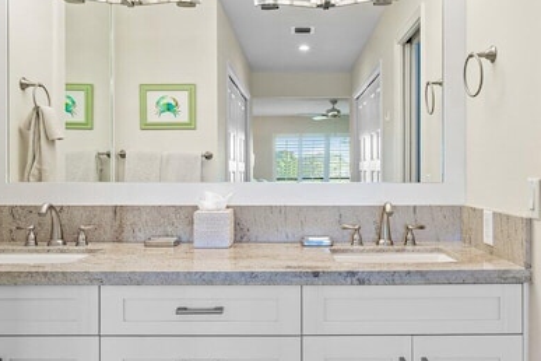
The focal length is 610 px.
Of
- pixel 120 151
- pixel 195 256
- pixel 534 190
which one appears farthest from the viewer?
pixel 120 151

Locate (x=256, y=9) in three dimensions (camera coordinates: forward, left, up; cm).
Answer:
(237, 5, 67)

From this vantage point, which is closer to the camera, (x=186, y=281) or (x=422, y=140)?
(x=186, y=281)

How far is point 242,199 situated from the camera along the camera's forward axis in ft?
7.81

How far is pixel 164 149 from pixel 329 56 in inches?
29.1

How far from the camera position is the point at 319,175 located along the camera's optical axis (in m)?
2.37

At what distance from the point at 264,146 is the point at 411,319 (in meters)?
0.96

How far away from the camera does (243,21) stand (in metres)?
2.37

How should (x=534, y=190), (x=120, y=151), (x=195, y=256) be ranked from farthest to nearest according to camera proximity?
1. (x=120, y=151)
2. (x=195, y=256)
3. (x=534, y=190)

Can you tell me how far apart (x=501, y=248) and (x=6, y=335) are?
58.9 inches

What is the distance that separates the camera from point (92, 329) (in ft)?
5.77

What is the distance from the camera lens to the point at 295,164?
7.80 ft

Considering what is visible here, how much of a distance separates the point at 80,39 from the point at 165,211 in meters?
0.75

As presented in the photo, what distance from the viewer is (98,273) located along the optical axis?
175cm

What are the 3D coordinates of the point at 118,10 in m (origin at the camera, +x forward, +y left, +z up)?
(2.39, 0.58, 0.65)

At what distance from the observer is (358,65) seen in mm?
2373

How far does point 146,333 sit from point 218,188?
76 cm

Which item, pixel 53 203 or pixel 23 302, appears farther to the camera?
pixel 53 203

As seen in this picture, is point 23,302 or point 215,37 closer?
point 23,302

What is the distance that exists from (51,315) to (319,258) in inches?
31.8

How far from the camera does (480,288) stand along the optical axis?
5.59ft

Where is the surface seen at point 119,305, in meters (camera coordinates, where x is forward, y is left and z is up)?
(1.75, 0.42, -0.35)

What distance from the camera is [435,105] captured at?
233cm
